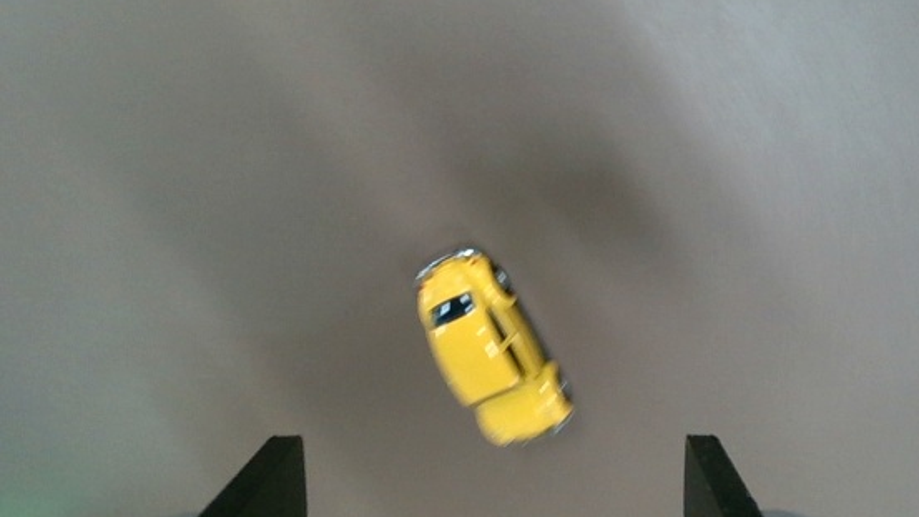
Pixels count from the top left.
Input: Along the gripper's axis, how far is the car ahead of the jaws?
Output: 152 mm
Input: Sideways adjustment for the car?
Output: left 12 mm
